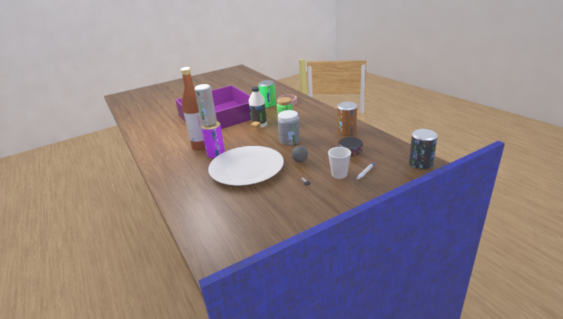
For the jar @ <289, 127> and the can @ <423, 149>, whose distance to the camera is larger?
a) the can
b) the jar
Answer:
b
Range to the bottle @ <257, 107>?
a) 0.35 meters
b) 1.46 meters
c) 0.71 meters
d) 0.17 meters
Answer:
b
From this vantage point, how far off is the spot at pixel <302, 191>?
a) 1.10 meters
b) 0.28 meters
c) 0.56 meters
Answer:
a
What's the depth to the spot at pixel <341, 132>?
a) 5.70 meters
b) 1.38 meters
c) 3.55 meters
d) 2.22 meters
Answer:
b
Give the depth of the spot at pixel <48, 291> relative to the camera.
a) 1.37 meters
b) 2.07 meters
Answer:
b
Give me the depth of the spot at pixel <370, 187>.
a) 1.09 meters
b) 2.86 meters
c) 4.65 meters
d) 1.76 meters
Answer:
a
Please tell me the depth of the spot at pixel <246, 179> as seen from the camera.
a) 3.10 meters
b) 0.72 meters
c) 1.17 meters
d) 1.90 meters
Answer:
c
what is distance of the spot at pixel <182, 138> to the camera
a) 1.48 meters
b) 2.52 meters
Answer:
a
